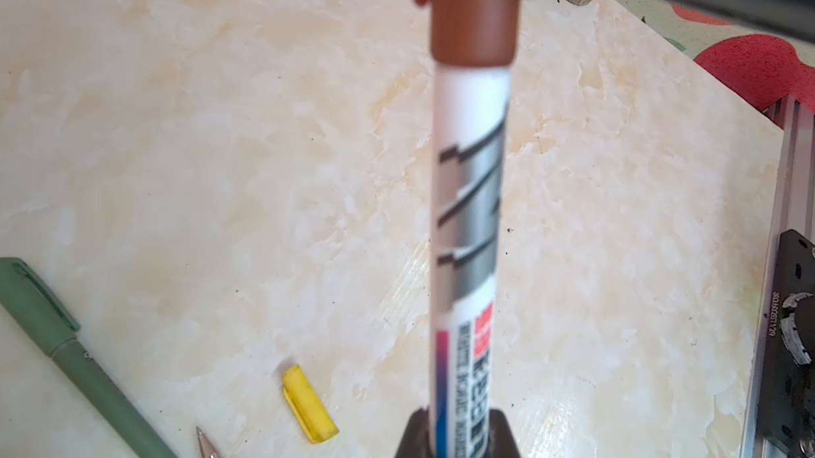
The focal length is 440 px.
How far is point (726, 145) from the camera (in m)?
0.479
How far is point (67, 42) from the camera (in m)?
0.297
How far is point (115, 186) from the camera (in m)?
0.268
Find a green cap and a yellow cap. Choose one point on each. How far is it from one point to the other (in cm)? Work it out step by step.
Green cap: at (8, 277), depth ≈ 22.3 cm
Yellow cap: at (303, 401), depth ≈ 24.3 cm
Gap across the image ≈ 15.7 cm
Depth gap = 24.3 - 22.3 = 2.0 cm
Total distance = sqrt(gap across the image^2 + depth gap^2) = sqrt(15.7^2 + 2.0^2) = 15.8 cm
